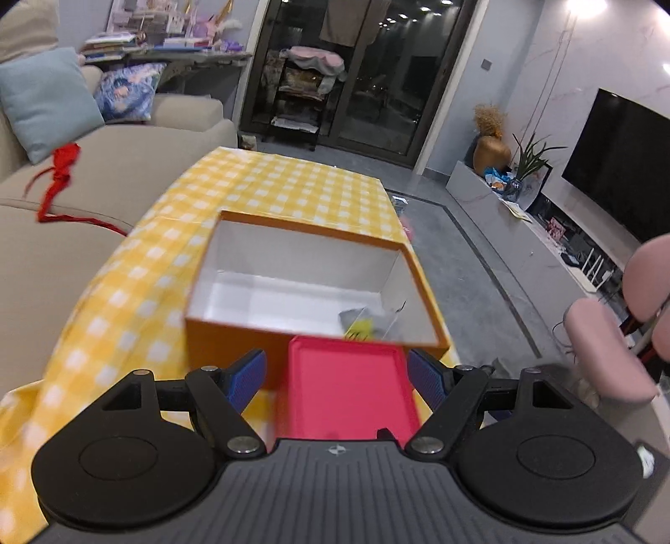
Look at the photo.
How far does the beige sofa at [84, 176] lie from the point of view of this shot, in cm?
57.5 centimetres.
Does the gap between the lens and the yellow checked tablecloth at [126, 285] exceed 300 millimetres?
Yep.
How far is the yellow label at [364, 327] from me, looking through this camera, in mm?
416 millimetres.
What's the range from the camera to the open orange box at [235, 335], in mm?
281 millimetres.
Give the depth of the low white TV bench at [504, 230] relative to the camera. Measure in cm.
183.4 centimetres.
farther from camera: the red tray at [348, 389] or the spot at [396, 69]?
The spot at [396, 69].
